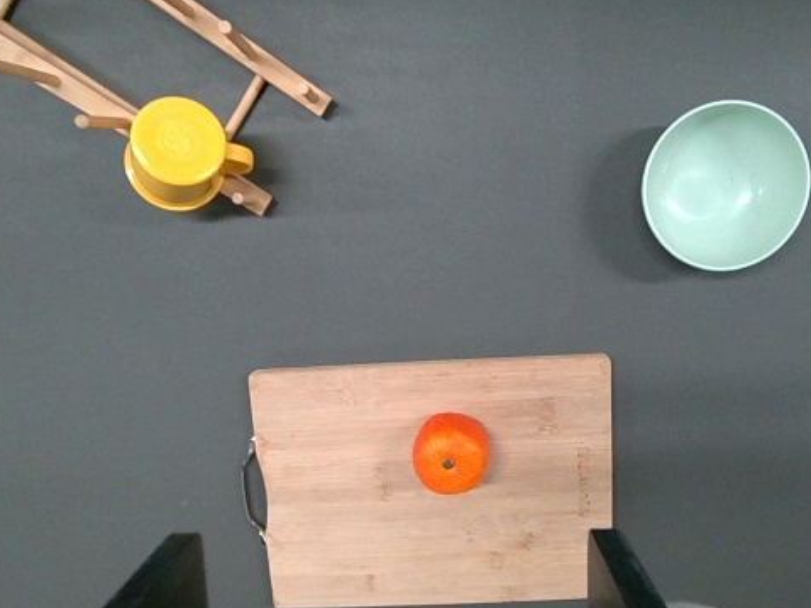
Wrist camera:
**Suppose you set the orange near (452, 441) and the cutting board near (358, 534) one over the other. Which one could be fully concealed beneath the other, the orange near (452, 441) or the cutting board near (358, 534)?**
the orange

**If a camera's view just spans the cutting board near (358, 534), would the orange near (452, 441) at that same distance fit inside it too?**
yes

